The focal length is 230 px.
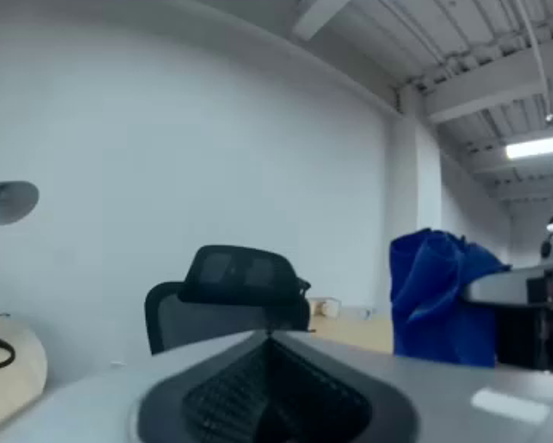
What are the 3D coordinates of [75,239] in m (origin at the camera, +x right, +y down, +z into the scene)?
(-0.887, 0.084, 0.809)

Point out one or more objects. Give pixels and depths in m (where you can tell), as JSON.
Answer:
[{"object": "chair", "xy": [229, 299], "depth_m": 0.594}, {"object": "cloth", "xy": [440, 299]}]

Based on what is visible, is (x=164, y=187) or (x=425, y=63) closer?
(x=164, y=187)

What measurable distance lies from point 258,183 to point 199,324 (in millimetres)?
845

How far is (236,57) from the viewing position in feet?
4.009

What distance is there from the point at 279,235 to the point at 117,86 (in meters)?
1.173

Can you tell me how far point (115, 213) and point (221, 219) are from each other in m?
0.508

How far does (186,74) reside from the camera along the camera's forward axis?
3.508 ft

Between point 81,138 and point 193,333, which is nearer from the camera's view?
point 193,333

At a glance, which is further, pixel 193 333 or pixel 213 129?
pixel 213 129

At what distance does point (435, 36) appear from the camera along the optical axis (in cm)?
142.7

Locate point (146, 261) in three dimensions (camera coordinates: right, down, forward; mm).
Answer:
(-596, 186, 956)

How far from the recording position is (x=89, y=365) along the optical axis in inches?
31.38

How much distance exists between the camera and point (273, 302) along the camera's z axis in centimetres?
64.8

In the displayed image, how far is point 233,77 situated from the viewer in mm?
1206

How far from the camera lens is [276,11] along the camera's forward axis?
51.89 inches

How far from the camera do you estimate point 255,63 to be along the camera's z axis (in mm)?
1282

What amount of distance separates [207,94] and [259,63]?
44.7 cm
